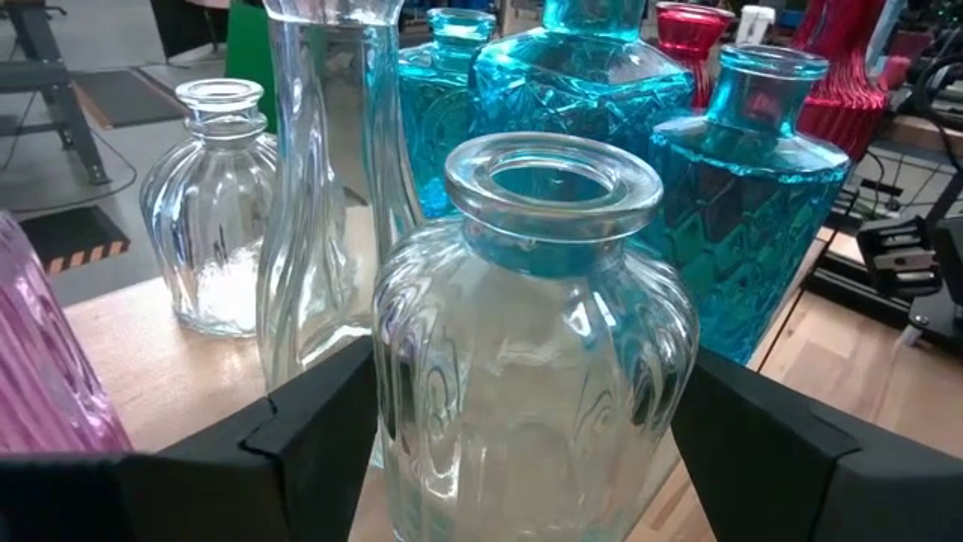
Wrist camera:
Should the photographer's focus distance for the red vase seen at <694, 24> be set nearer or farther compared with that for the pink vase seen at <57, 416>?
farther
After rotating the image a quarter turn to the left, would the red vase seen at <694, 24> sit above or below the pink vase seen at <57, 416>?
above
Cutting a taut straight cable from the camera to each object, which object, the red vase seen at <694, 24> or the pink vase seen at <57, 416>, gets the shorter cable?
the pink vase
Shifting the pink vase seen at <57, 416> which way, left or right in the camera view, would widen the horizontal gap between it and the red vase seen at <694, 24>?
left
